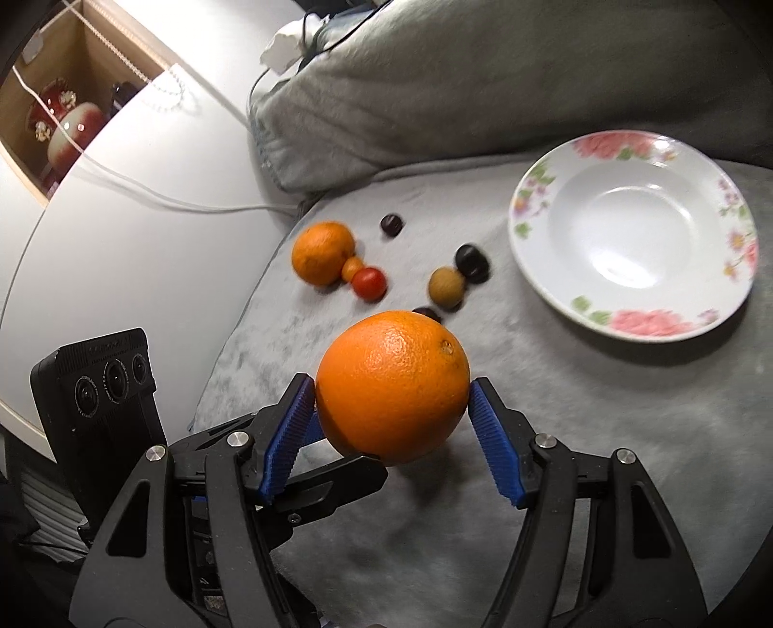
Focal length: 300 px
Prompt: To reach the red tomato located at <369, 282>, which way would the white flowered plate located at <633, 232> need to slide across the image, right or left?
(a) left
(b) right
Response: a

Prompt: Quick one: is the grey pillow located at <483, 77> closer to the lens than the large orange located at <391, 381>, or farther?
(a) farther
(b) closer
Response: a

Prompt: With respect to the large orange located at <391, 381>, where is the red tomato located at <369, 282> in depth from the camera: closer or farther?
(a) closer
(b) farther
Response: b

